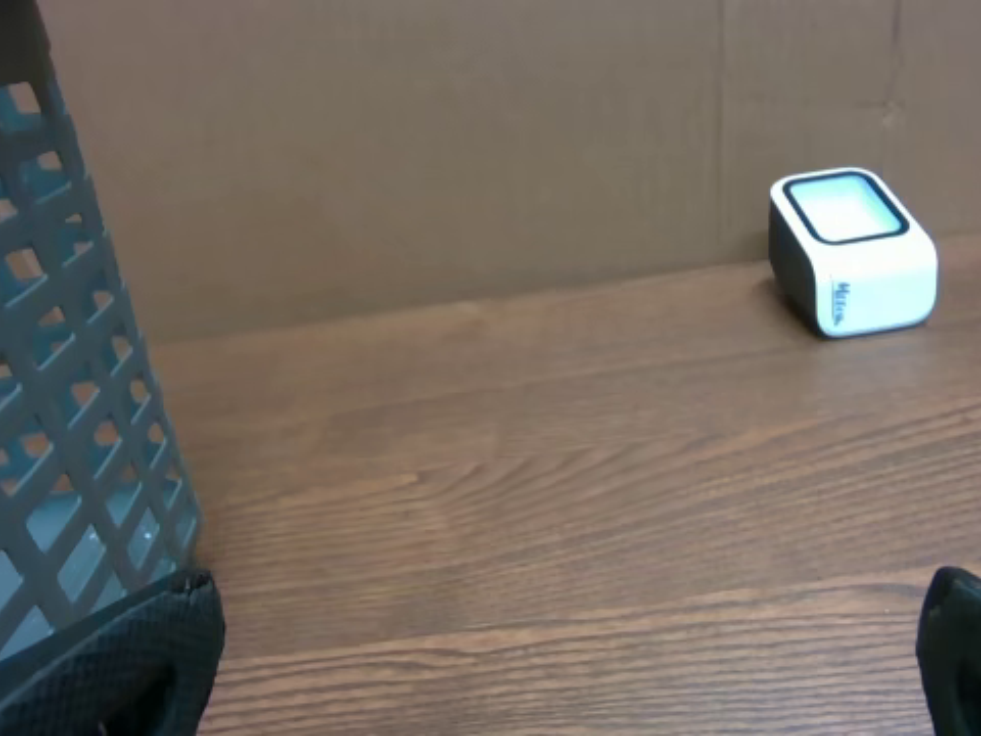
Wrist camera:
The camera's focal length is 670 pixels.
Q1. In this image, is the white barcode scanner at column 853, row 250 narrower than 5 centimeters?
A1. No

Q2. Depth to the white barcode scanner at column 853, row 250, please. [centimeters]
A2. The camera is separated from the white barcode scanner at column 853, row 250 by 46.7 centimeters.

